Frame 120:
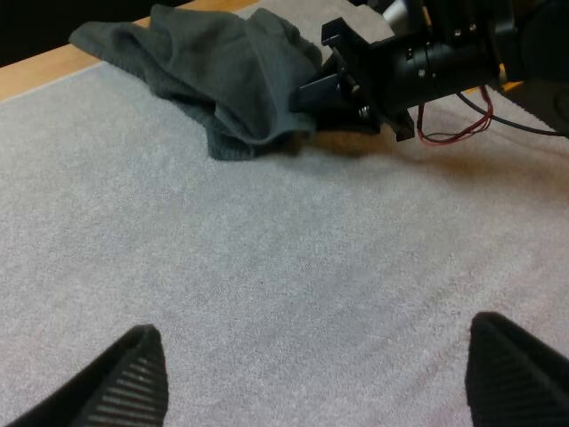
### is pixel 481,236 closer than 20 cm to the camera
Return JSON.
{"result": false}

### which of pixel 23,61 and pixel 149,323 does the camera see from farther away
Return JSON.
{"result": "pixel 23,61"}

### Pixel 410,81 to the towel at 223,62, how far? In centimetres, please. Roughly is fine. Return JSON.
{"result_cm": 22}

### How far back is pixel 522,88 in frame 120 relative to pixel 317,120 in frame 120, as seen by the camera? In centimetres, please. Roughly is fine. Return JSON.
{"result_cm": 14}

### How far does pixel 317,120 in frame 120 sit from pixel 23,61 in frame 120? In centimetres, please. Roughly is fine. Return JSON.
{"result_cm": 34}

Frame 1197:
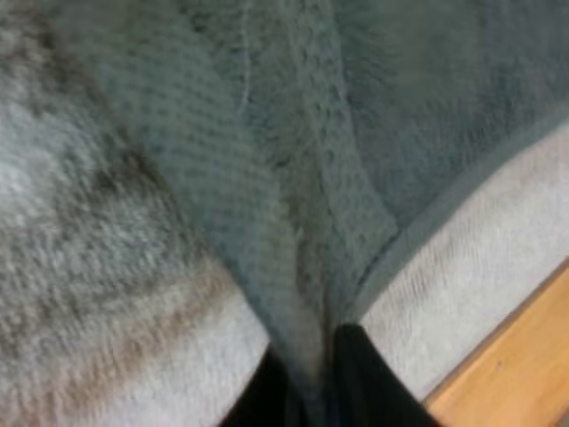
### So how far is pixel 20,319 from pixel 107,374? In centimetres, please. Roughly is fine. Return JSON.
{"result_cm": 3}

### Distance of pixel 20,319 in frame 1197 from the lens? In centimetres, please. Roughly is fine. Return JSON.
{"result_cm": 12}

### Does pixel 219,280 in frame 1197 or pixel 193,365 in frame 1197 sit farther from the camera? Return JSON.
{"result": "pixel 193,365 in frame 1197"}

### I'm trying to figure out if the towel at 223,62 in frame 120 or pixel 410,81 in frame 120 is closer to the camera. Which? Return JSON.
{"result": "pixel 410,81 in frame 120"}

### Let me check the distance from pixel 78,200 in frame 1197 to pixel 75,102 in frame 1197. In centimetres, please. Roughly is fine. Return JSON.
{"result_cm": 2}

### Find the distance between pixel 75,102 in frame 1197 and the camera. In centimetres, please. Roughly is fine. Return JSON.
{"result_cm": 11}

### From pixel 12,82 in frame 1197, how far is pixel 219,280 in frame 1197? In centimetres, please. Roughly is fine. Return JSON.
{"result_cm": 6}

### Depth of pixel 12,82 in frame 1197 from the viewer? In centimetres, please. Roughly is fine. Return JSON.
{"result_cm": 11}

